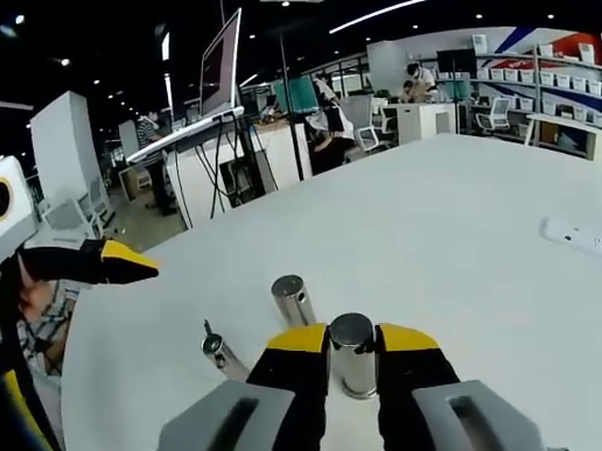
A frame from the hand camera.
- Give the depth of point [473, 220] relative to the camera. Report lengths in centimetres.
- Roughly 25.3 cm from the viewpoint.
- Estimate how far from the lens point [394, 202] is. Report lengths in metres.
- About 0.345 m.
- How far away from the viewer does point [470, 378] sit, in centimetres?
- 10.5 cm or so.
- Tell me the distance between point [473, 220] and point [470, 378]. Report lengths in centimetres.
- That's roughly 21.2 cm.
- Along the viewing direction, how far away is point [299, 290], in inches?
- Estimated at 5.2 in.
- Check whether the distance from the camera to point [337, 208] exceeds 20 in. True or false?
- False
